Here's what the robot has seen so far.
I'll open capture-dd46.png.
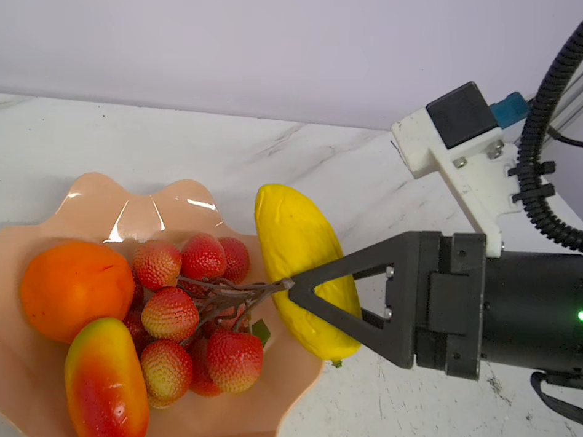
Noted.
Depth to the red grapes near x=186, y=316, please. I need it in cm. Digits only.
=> 27.1
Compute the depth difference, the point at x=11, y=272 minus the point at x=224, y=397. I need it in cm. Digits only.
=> -4.9
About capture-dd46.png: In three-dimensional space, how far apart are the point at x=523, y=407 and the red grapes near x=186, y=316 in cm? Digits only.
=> 36.8
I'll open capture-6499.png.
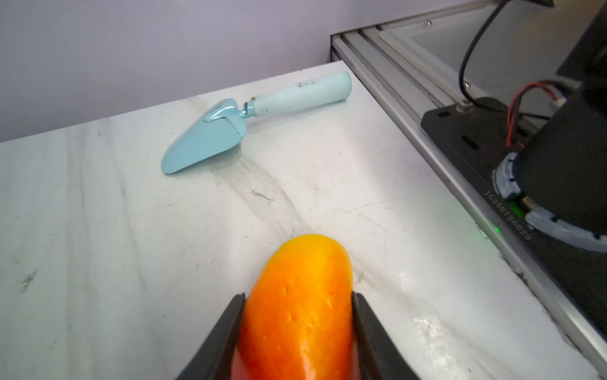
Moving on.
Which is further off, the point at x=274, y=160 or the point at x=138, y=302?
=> point at x=274, y=160
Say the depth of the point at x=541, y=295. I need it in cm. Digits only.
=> 11.0
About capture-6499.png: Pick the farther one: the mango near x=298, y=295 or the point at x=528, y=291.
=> point at x=528, y=291
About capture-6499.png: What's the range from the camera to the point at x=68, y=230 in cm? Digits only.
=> 16.6
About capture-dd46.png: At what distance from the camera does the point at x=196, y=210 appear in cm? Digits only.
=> 37.5
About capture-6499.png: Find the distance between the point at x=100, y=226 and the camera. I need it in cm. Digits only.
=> 16.5
